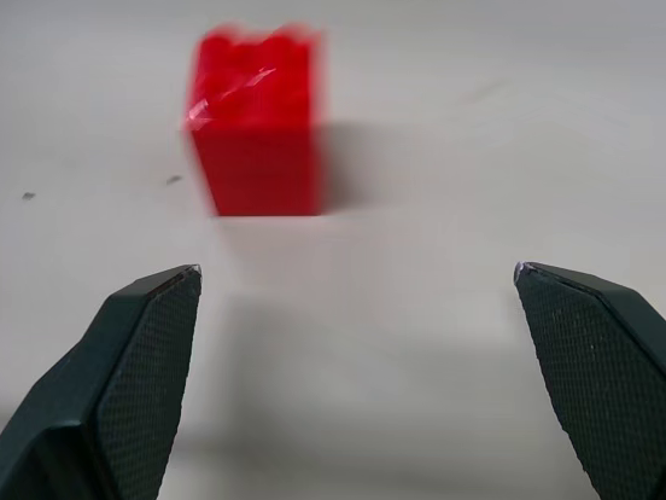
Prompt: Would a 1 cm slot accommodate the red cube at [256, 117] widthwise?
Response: No.

